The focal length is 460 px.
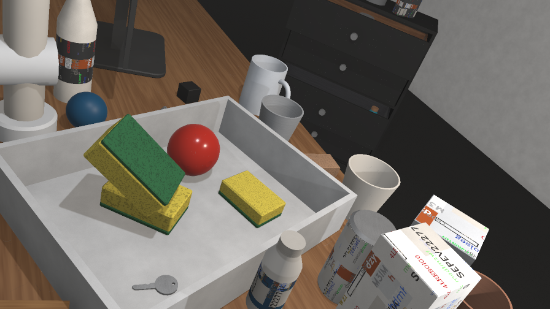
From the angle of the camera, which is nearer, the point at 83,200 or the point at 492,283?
the point at 492,283

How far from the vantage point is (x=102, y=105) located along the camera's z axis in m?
0.728

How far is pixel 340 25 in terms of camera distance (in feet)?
5.580

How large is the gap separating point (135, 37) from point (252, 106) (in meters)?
0.342

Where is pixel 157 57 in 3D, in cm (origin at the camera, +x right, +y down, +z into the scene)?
(-25.9, -21.4, 101.5)

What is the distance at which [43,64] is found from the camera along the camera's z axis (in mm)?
622

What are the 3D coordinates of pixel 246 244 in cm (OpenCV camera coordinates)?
(-4.0, 12.6, 64.8)

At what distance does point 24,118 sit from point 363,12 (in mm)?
1522

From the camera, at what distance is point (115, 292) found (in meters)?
0.524

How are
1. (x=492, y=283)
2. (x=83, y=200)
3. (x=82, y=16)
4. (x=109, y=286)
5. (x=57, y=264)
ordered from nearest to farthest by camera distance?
(x=57, y=264)
(x=109, y=286)
(x=492, y=283)
(x=83, y=200)
(x=82, y=16)

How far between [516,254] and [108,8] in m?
2.113

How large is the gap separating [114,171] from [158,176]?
0.053m

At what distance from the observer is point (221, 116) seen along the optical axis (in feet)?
2.753

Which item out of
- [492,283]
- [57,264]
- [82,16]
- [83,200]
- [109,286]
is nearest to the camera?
[57,264]

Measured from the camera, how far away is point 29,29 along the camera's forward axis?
58.5 centimetres

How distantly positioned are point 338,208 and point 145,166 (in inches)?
11.00

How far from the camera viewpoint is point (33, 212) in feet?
1.609

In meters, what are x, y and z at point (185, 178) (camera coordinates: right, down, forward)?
(-0.140, 0.037, 0.723)

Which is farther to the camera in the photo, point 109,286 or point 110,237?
point 110,237

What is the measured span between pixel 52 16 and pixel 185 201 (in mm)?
676

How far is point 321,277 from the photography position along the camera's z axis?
621mm

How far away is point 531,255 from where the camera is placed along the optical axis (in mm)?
2285
